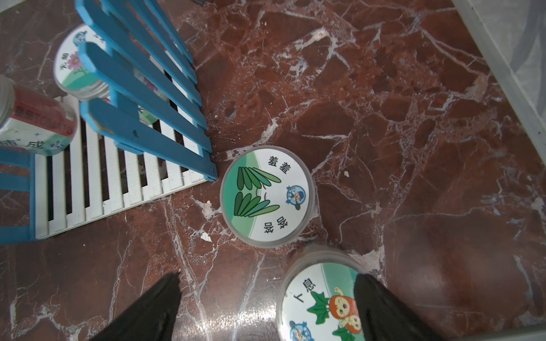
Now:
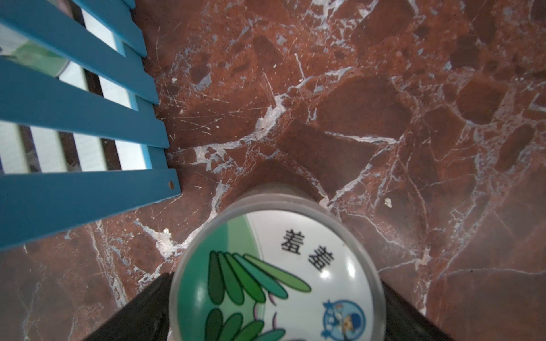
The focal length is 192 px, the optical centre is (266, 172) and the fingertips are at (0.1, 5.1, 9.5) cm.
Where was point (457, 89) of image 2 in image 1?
[380, 103]
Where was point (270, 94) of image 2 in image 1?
[269, 118]
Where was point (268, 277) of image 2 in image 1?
[262, 176]
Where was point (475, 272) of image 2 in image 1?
[415, 217]
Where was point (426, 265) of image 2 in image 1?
[379, 214]
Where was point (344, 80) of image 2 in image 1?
[311, 106]
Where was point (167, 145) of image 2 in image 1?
[211, 151]
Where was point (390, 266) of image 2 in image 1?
[353, 216]
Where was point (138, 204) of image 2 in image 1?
[194, 181]
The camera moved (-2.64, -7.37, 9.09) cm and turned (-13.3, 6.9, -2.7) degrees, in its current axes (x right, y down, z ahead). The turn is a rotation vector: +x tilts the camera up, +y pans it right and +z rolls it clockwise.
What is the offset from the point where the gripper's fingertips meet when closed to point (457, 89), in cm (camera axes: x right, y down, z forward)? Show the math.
In image 1: (380, 103)
Lens distortion: small
Corrected for the turn = (380, 103) rotated by (13.3, -6.9, 2.7) degrees = (366, 59)
Disparity in x = 366 - 457 = -91 px
Pixels from centre = 366 - 266 = 100 px
Depth = (focal length · move right - pixels from centre · move ahead) / disparity = (192 · (-2.64) - 100 · 9.09) / (-91) = (-506.88 - 909) / (-91) = -1415.88 / (-91) = 15.6 cm
Right of the camera ≈ 15.6 cm
Down from the camera ≈ -6.3 cm
From the fingertips = (right, down, depth) - fingertips = (15.6, -6.3, 15.6) - (0.1, 5.1, 9.5) = (15.5, -11.4, 6.1) cm
If I closed now, would that point be between the fingertips? no
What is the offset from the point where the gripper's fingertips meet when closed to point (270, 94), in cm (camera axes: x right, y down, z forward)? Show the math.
In image 1: (269, 118)
Lens distortion: small
Corrected for the turn = (269, 118) rotated by (13.3, -6.9, 2.7) degrees = (249, 65)
Disparity in y = 65 - 94 = -29 px
Pixels from centre = 65 - 172 = -107 px
Depth = (focal length · move down - pixels from centre · move ahead) / disparity = (192 · (-7.37) - (-107) · 9.09) / (-29) = (-1415.04 - (-972.63)) / (-29) = -442.41 / (-29) = 15.3 cm
Right of the camera ≈ 0.3 cm
Down from the camera ≈ -5.8 cm
From the fingertips = (right, down, depth) - fingertips = (0.3, -5.8, 15.3) - (0.1, 5.1, 9.5) = (0.2, -10.9, 5.8) cm
If I closed now, would that point be between the fingertips? no
